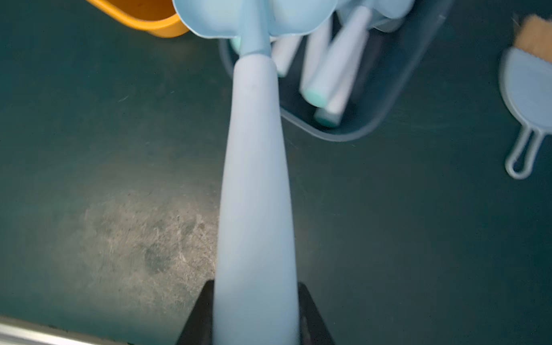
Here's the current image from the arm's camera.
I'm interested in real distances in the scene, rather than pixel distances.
Tell me how far it is between the spot at pixel (x=392, y=198) and the spot at pixel (x=147, y=57). Roughly is fine.
I get 12 inches.
Tell me how far it is between the yellow box near (x=125, y=17) and the light blue shovel near (x=255, y=170). Roughly is fine.
I get 8 inches.
Tell me how far it is between the dark blue box near (x=350, y=133) and the spot at pixel (x=177, y=161). Roughly is fine.
I get 7 inches.
Tell me how far it is between the spot at pixel (x=356, y=45) and the spot at pixel (x=327, y=301). Roughly is fine.
I get 10 inches.
Tell me how far it is between the spot at pixel (x=488, y=309) and the spot at pixel (x=181, y=243). Roughly is fine.
I get 14 inches.
At what distance from the camera does the dark blue box near (x=350, y=133) appear? Roughly is fine.
10 inches from the camera.
Need depth of the spot at pixel (x=177, y=161) from the camera. Roughly is fine.
It's roughly 12 inches from the lens.
